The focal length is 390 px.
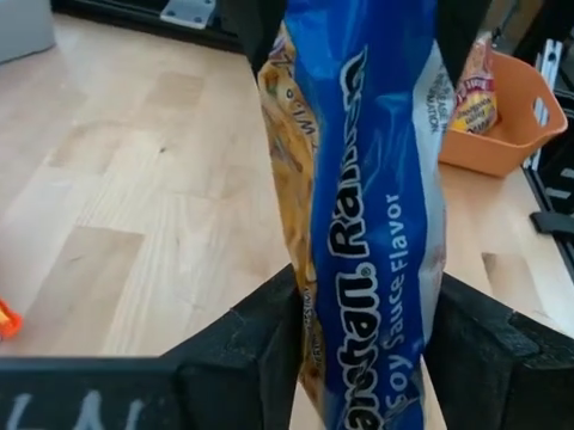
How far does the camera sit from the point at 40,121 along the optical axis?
353 millimetres

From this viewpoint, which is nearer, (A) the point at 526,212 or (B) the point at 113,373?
(B) the point at 113,373

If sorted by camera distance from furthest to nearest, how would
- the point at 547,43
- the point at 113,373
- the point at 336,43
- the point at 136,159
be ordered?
the point at 547,43 > the point at 136,159 > the point at 336,43 > the point at 113,373

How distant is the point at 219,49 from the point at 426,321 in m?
0.468

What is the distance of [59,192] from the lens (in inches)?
12.10

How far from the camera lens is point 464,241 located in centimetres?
33.9

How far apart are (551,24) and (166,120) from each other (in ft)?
1.451

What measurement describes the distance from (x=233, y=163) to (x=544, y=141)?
0.996ft

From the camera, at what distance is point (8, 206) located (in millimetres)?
294

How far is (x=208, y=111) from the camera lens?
0.398 meters

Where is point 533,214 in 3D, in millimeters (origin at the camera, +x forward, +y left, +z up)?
(372, -253, 1)

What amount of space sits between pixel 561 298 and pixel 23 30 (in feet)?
1.797

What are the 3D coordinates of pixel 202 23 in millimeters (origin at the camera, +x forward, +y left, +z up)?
(467, 98, 225)

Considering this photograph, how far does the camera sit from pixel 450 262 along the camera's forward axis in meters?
0.321

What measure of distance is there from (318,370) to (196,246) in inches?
8.79

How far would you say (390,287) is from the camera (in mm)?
71

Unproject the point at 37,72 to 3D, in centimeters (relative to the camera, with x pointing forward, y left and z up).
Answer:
(39.3, 23.6, 13.6)

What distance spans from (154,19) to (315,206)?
1.560 feet

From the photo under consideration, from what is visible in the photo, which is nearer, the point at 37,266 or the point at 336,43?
the point at 336,43

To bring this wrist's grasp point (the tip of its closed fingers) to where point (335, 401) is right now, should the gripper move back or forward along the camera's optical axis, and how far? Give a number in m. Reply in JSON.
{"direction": "back", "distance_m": 0.025}

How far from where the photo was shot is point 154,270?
27.7 centimetres

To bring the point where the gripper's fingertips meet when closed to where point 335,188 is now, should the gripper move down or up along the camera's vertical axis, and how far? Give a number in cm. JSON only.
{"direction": "up", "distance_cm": 2.5}

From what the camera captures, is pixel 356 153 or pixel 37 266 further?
pixel 37 266

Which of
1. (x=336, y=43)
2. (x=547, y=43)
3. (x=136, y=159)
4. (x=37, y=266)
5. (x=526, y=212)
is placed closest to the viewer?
(x=336, y=43)

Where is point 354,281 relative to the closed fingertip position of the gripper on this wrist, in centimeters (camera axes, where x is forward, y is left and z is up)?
(-3.6, 0.8, 0.8)

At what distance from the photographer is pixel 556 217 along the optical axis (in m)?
0.371

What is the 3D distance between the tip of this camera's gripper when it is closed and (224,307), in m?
0.176
